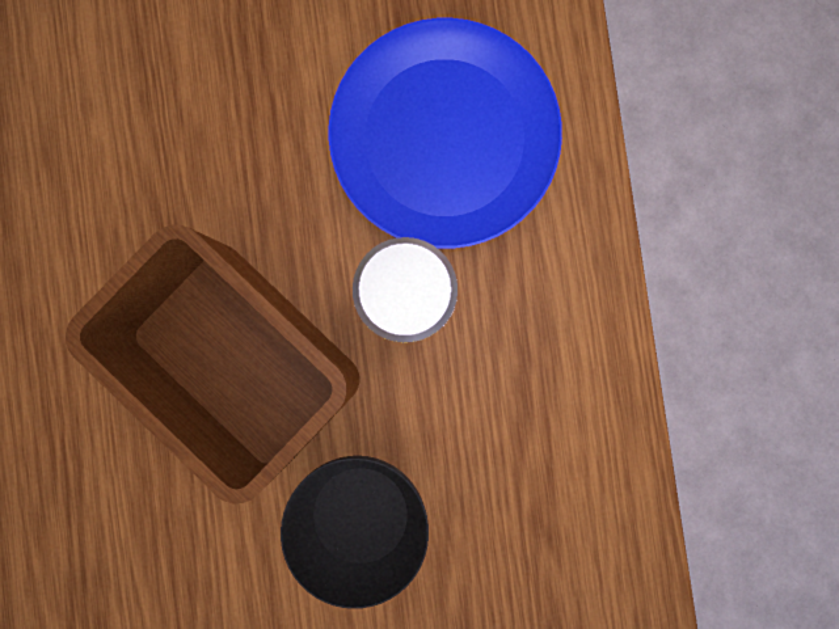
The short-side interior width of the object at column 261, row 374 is 88 millimeters.
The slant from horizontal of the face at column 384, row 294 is 0°.
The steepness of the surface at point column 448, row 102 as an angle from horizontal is 0°.
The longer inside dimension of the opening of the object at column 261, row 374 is 138 millimeters.
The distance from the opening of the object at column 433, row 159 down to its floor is 11 millimeters.
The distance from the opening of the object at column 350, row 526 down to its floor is 35 millimeters.
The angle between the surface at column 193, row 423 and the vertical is 0°.
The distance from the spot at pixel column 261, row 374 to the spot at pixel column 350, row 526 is 126 millimeters.
